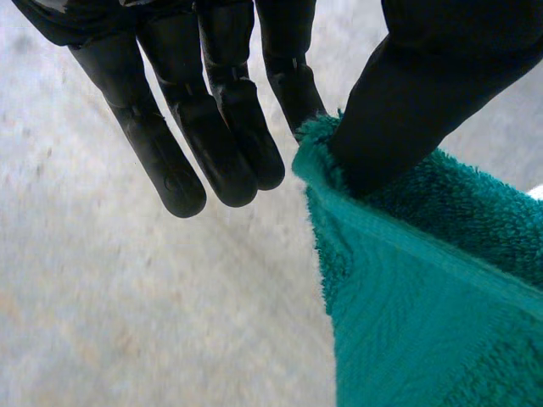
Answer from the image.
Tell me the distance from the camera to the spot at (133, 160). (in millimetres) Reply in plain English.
In camera coordinates, the spot at (133, 160) has a depth of 687 mm.
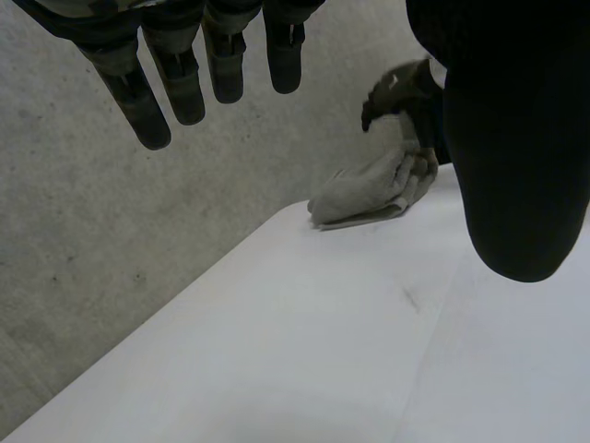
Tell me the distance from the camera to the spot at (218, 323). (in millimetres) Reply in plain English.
In camera coordinates, the spot at (218, 323) has a depth of 521 mm.
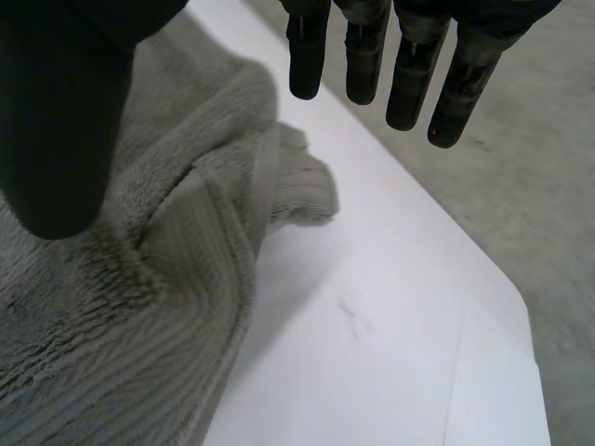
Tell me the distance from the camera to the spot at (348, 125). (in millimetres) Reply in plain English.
In camera coordinates, the spot at (348, 125) has a depth of 564 mm.
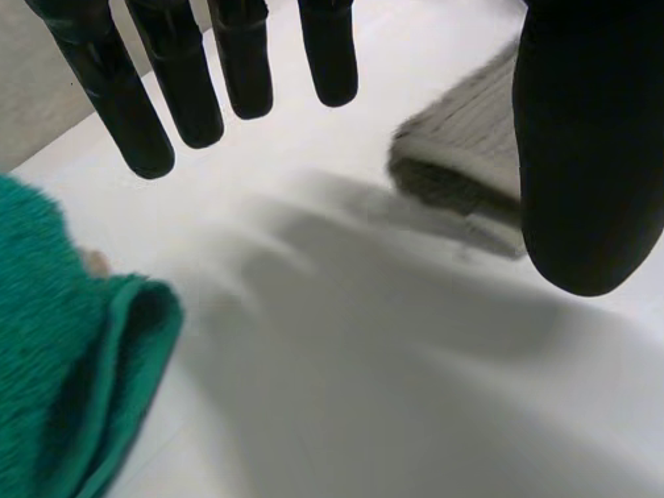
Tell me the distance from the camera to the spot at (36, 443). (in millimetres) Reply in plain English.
In camera coordinates, the spot at (36, 443) has a depth of 136 mm.
